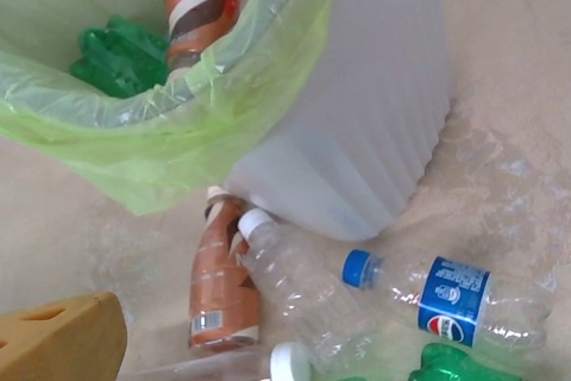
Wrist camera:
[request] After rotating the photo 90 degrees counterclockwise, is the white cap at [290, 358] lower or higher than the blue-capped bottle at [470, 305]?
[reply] lower
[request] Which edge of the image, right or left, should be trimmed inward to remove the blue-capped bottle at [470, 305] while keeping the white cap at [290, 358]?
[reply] right
